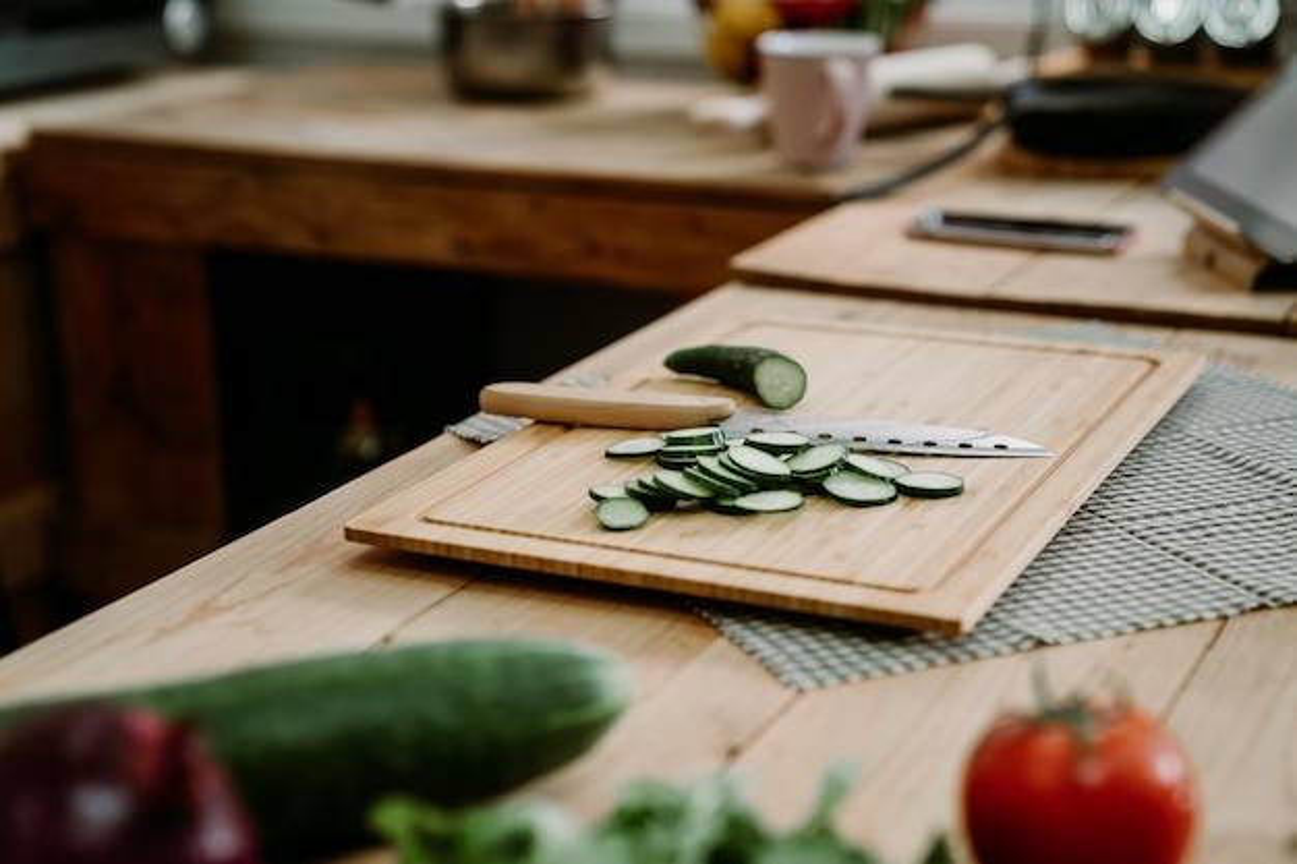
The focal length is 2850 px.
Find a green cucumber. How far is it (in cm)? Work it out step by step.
Position in the image: (744, 371)
Edges: (668, 355), (804, 386)
Apparent size = √((804 - 668)² + (386 - 355)²) = 139 px
Actual size ≈ 7.4 cm
Distance = focal length × actual size / apparent size = 2850 × 7.4 / 139 = 151.7 cm
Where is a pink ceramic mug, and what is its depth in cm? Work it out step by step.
Position in the image: (817, 92)
Edges: (815, 170), (817, 30)
Apparent size = √((817 - 815)² + (170 - 30)²) = 140 px
Actual size ≈ 10.4 cm
Distance = focal length × actual size / apparent size = 2850 × 10.4 / 140 = 211.7 cm
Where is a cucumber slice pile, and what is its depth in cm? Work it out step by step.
Position in the image: (751, 477)
Edges: (589, 490), (958, 477)
Apparent size = √((958 - 589)² + (490 - 477)²) = 369 px
Actual size ≈ 17.6 cm
Distance = focal length × actual size / apparent size = 2850 × 17.6 / 369 = 135.9 cm
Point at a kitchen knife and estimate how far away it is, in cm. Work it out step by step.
Position in the image: (736, 419)
Edges: (479, 394), (1047, 452)
Apparent size = √((1047 - 479)² + (452 - 394)²) = 571 px
Actual size ≈ 29.2 cm
Distance = focal length × actual size / apparent size = 2850 × 29.2 / 571 = 145.7 cm
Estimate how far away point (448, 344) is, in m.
2.869
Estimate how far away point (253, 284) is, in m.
2.557
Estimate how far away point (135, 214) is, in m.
2.438
